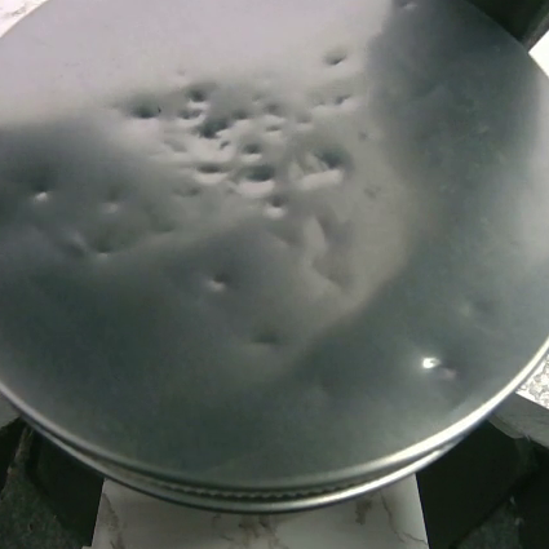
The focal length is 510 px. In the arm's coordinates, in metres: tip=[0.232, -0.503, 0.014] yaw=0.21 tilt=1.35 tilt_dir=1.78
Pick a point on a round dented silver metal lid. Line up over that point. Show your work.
Round dented silver metal lid: pixel (257, 227)
Where the gripper would land: (264, 350)
Error right in the picture ~ 0.001 m
Error up in the picture ~ -0.018 m (measured in the arm's xy plane; from this camera angle, the point appears above the landing spot)
Picture right, in the arm's axes = (cos(yaw), sin(yaw)) = (cos(0.21), sin(0.21)) = (0.978, 0.208)
Picture up, in the arm's axes = (-sin(yaw), cos(yaw)) = (-0.208, 0.978)
Move = error right * picture right + error up * picture up = 0.001 * (0.978, 0.208) + (-0.018) * (-0.208, 0.978) = (0.005, -0.017) m
Target = tip + move = (0.232, -0.503) + (0.005, -0.017) = (0.237, -0.520) m
Distance to move = sqrt(0.005**2 + (-0.017)**2) = 0.018 m
Already lined up (within 0.02 m)? 0.018 < 0.02, so yes
